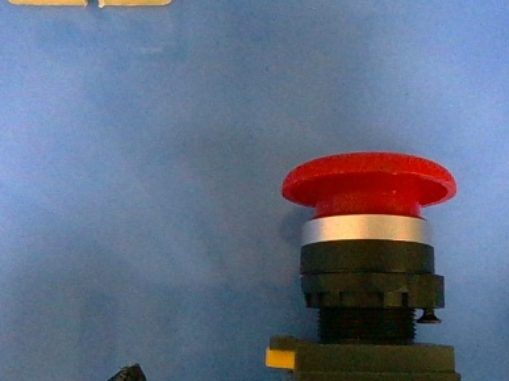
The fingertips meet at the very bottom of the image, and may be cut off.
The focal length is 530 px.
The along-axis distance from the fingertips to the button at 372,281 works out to 1 cm.
